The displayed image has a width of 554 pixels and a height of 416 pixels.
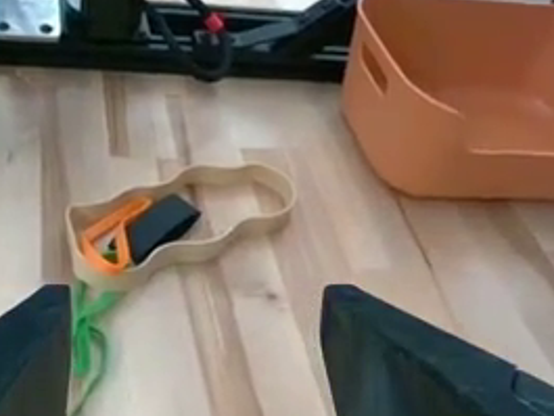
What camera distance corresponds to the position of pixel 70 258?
348mm

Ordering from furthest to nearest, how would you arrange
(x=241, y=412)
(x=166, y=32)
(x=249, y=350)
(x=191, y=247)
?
(x=166, y=32), (x=191, y=247), (x=249, y=350), (x=241, y=412)

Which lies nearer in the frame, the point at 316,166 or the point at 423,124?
the point at 423,124

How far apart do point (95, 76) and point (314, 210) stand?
7.24 inches

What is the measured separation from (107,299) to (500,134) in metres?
0.342

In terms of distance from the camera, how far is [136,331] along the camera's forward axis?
12.92 inches

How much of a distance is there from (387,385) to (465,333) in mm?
318

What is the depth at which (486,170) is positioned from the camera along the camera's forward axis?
449 millimetres

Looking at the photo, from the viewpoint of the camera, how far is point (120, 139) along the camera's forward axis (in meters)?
0.429

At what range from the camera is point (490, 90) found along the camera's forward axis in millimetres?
574

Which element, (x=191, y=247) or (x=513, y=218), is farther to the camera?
(x=513, y=218)

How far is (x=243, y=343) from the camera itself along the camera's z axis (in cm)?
34.3

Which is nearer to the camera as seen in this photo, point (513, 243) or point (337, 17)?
point (513, 243)

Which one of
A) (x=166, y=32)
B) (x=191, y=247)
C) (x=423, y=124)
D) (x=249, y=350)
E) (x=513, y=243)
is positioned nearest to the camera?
(x=249, y=350)

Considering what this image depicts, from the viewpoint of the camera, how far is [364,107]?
46.4 centimetres

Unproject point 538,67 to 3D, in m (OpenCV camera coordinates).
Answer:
(0.196, -0.109, 0.570)

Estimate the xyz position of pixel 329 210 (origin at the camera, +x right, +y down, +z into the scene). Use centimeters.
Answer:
(3.0, 0.1, 43.5)

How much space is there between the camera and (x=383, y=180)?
46.9 centimetres

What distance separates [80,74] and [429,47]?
0.855 feet

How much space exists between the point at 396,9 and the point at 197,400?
1.052 ft

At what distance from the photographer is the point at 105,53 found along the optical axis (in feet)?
1.550

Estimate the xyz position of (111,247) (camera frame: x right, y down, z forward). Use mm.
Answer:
(-86, 21, 345)

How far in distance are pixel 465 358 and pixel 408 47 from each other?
470 mm
